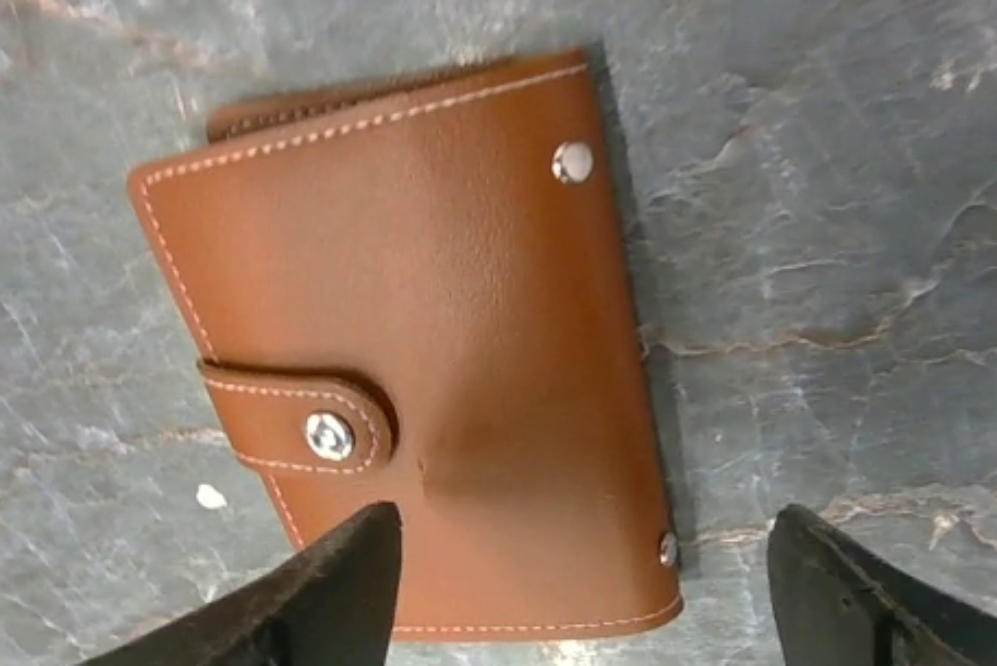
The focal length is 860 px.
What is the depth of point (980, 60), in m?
0.121
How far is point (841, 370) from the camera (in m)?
0.147
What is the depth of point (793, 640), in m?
0.132
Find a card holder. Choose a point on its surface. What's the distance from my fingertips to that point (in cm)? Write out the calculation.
Where the fingertips would meet: pixel (581, 523), depth ≈ 14.9 cm
Card holder: pixel (391, 256), depth ≈ 13.9 cm
Ahead = object depth − fingertip depth = 13.9 − 14.9 = -1.0 cm
Right of the fingertips ≈ -3.1 cm
Down from the fingertips ≈ -4.5 cm
Total distance = √(ahead² + right² + down²) = √((-1.0)² + (-3.1)² + (-4.5)²) = 5.6 cm
